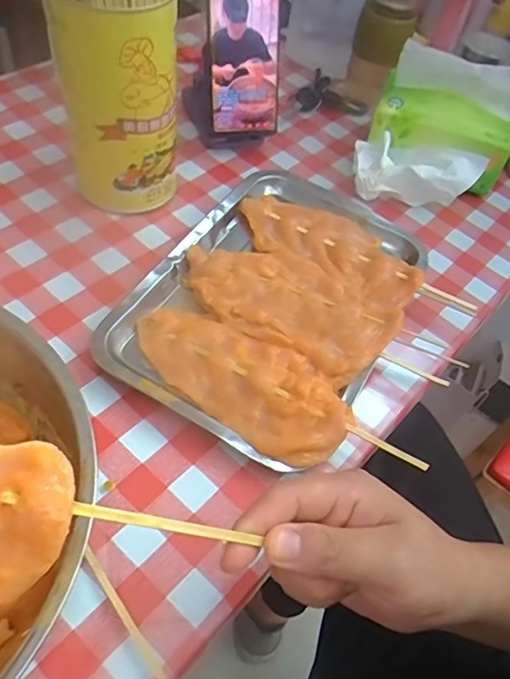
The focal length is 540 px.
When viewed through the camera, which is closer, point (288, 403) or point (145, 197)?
point (288, 403)

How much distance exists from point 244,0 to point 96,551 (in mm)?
499

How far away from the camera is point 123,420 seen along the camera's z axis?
0.403 metres

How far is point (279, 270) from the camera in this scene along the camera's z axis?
0.471 m

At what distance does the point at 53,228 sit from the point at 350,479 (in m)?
0.371

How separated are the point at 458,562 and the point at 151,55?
16.47 inches

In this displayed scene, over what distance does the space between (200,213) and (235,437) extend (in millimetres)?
255

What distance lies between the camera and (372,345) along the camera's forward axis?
0.420 metres

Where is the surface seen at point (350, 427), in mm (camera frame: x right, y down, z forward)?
(70, 64, 384)

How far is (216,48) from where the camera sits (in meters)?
0.537

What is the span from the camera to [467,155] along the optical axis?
1.681 feet

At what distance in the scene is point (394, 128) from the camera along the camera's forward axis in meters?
0.549

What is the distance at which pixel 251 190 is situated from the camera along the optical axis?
1.797 ft

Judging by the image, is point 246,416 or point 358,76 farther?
point 358,76

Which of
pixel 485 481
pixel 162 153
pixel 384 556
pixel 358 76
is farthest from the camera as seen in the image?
pixel 485 481

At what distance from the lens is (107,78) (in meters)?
0.434

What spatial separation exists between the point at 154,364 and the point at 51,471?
22.5cm

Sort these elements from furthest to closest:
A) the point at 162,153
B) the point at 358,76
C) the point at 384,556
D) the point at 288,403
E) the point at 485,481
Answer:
the point at 485,481 → the point at 358,76 → the point at 162,153 → the point at 288,403 → the point at 384,556

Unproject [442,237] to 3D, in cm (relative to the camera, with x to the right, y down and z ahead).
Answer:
(19.0, -10.3, 54.1)

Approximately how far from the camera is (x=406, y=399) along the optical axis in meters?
0.446

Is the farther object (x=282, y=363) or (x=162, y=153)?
(x=162, y=153)

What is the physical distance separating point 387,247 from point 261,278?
13.9 cm

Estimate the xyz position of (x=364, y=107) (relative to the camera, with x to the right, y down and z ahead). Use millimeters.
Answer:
(133, -280, 658)
